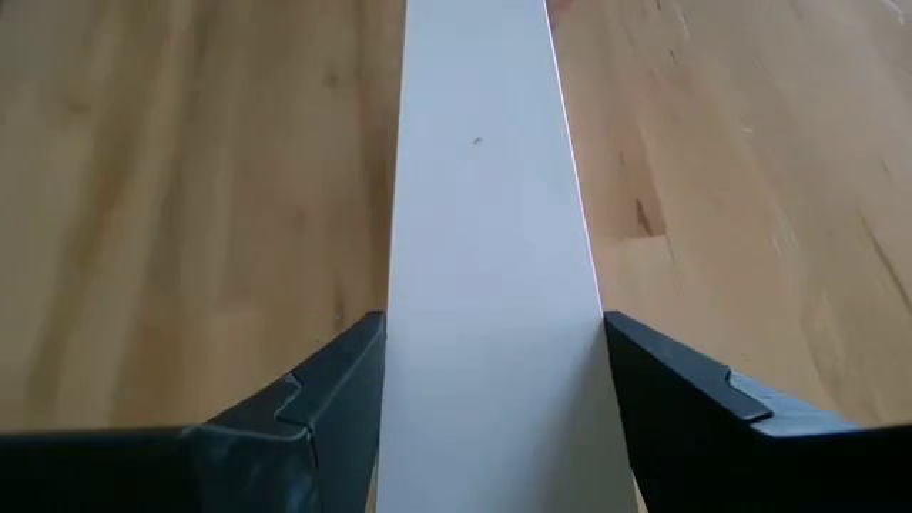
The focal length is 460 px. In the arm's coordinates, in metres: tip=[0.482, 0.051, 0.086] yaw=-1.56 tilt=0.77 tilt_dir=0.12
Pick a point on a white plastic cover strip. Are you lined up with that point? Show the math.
White plastic cover strip: at (502, 441)
Going straight down, the gripper lands at: (502, 336)
Gap right in the picture ≈ 0.000 m
Gap up in the picture ≈ -0.023 m
Picture right, in the arm's axes = (cos(yaw), sin(yaw)) = (cos(-1.56), sin(-1.56)) = (0.011, -1.000)
Picture up, in the arm's axes = (-sin(yaw), cos(yaw)) = (1.000, 0.011)
Move = gap right × picture right + gap up × picture up = 0.000 × (0.011, -1.000) + (-0.023) × (1.000, 0.011) = (-0.023, 0.000) m
Target = tip + move = (0.482, 0.051) + (-0.023, 0.000) = (0.459, 0.051) m
Distance to move = √((-0.023)² + 0.000²) = 0.023 m
Lined up (within 0.02 m)? 0.023 ≥ 0.02, so no
